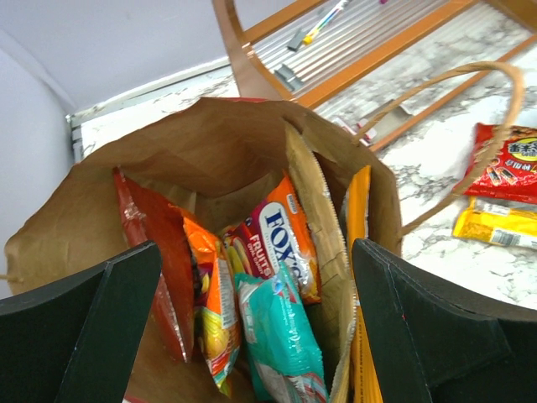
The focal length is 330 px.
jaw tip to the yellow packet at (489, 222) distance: 396 millimeters
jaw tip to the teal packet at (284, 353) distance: 118 millimeters
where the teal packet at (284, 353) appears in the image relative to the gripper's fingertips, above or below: below
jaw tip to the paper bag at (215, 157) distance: 209 millimeters
